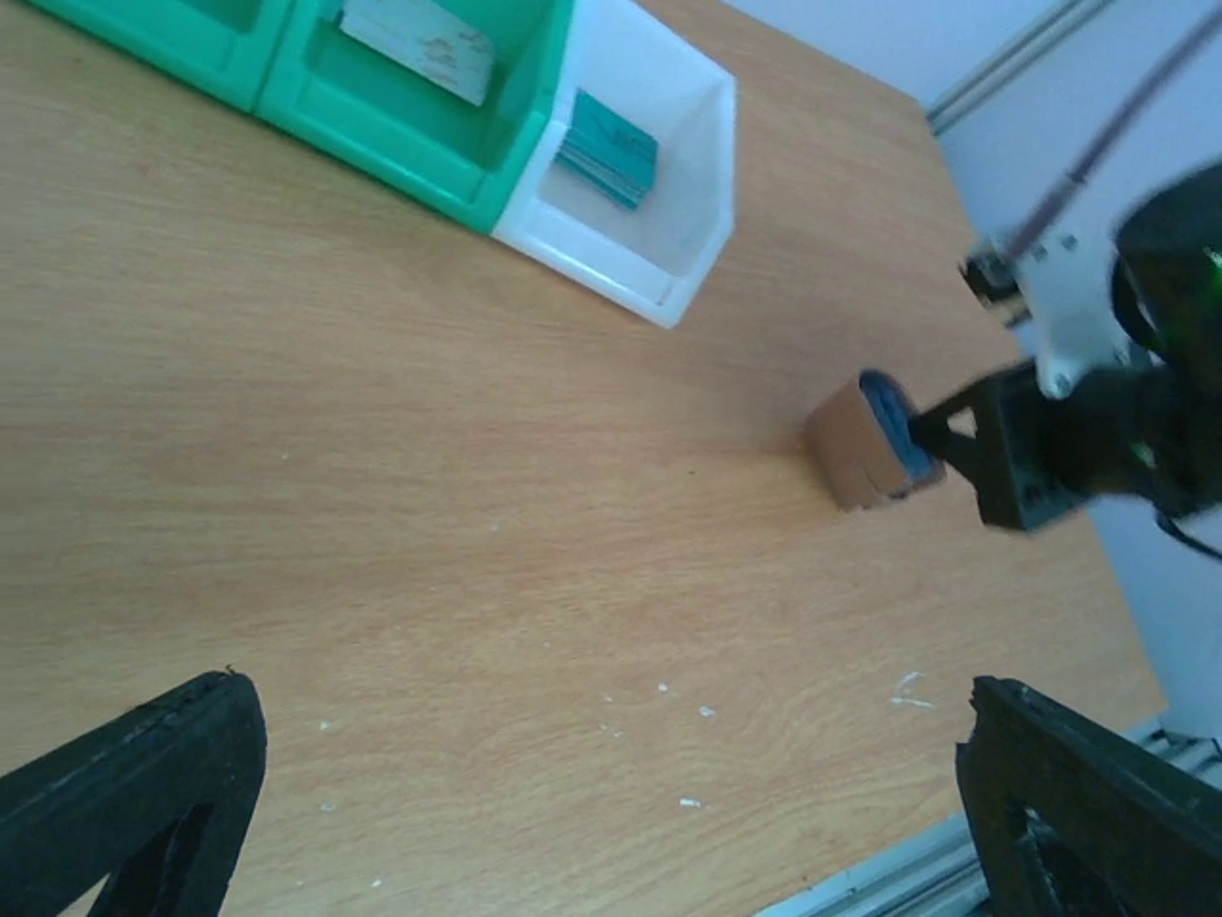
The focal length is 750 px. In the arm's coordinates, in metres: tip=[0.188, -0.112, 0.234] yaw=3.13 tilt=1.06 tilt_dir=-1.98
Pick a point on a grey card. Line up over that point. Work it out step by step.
Grey card: at (417, 39)
Spot straight below the gripper: (249, 790)
Offset right in the image ~ 0.000 m
Offset up in the image ~ 0.398 m
Image right, in the arm's axes = (cos(yaw), sin(yaw)) = (cos(3.13), sin(3.13)) = (-1.000, 0.012)
Image up, in the arm's axes = (-sin(yaw), cos(yaw)) = (-0.012, -1.000)
Move = offset right * image right + offset up * image up = 0.000 * (-1.000, 0.012) + 0.398 * (-0.012, -1.000) = (-0.005, -0.398) m
Goal = tip + move = (0.188, -0.112) + (-0.005, -0.398) = (0.183, -0.510) m
Length of the move = sqrt((-0.005)**2 + (-0.398)**2) = 0.398 m
Lined up already (within 0.02 m)? 0.398 >= 0.02, so no
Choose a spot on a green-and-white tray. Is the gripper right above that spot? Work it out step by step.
Green-and-white tray: at (608, 264)
Spot straight below the gripper: (249, 790)
Offset right in the image ~ 0.120 m
Offset up in the image ~ 0.268 m
Image right, in the arm's axes = (cos(yaw), sin(yaw)) = (cos(3.13), sin(3.13)) = (-1.000, 0.012)
Image up, in the arm's axes = (-sin(yaw), cos(yaw)) = (-0.012, -1.000)
Move = offset right * image right + offset up * image up = 0.120 * (-1.000, 0.012) + 0.268 * (-0.012, -1.000) = (-0.123, -0.267) m
Goal = tip + move = (0.188, -0.112) + (-0.123, -0.267) = (0.065, -0.379) m
Length of the move = sqrt((-0.123)**2 + (-0.267)**2) = 0.294 m
Lined up (within 0.02 m)? 0.294 >= 0.02, so no
